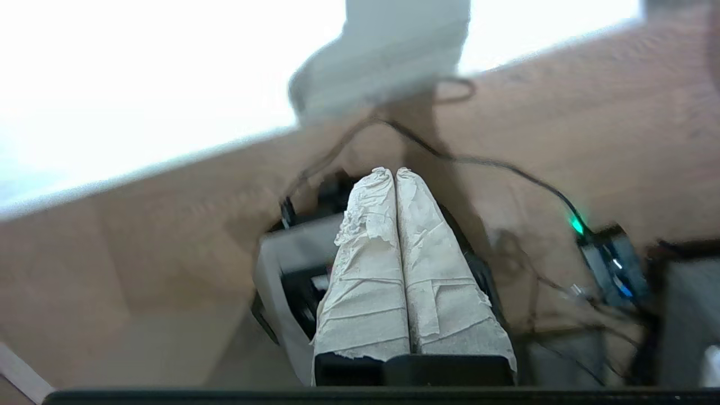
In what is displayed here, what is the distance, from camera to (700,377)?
72.8cm
